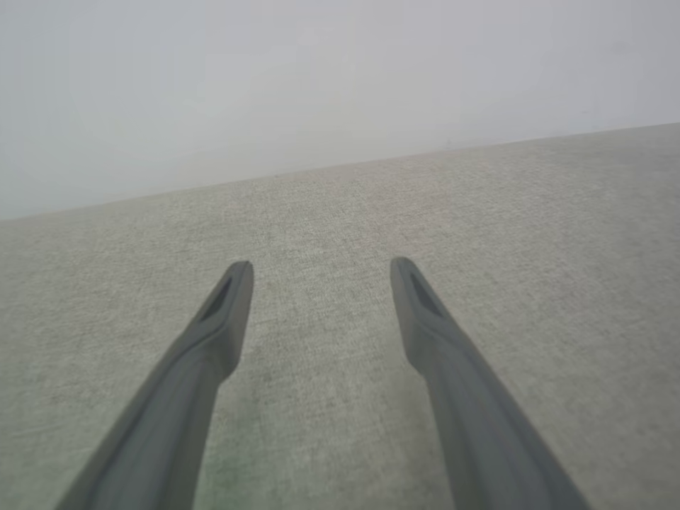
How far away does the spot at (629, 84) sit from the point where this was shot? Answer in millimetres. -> Approx. 534 millimetres.
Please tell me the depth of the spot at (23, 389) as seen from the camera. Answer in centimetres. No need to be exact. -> Approx. 13 centimetres.
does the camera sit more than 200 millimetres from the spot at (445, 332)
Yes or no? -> No.
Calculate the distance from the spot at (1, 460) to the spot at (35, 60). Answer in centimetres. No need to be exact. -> Approx. 41 centimetres.
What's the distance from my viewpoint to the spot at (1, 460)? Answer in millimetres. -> Approx. 105 millimetres.
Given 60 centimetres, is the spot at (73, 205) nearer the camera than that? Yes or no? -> Yes.
